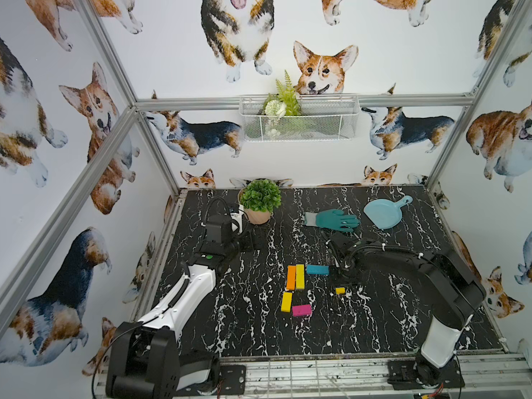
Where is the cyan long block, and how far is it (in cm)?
(323, 270), 94.6 cm
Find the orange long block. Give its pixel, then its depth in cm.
(291, 272), 96.0 cm
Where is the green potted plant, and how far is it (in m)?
(258, 202), 0.972 m
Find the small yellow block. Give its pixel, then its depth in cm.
(287, 298), 90.0 cm
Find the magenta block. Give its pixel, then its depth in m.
(301, 310), 0.877 m
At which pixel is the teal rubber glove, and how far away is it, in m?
(338, 220), 1.102 m
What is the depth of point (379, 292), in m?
0.922
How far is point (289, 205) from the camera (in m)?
1.177
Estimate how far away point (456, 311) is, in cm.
48.2
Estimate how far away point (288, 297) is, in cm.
89.8
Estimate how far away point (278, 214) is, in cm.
114.9
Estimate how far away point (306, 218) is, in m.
1.125
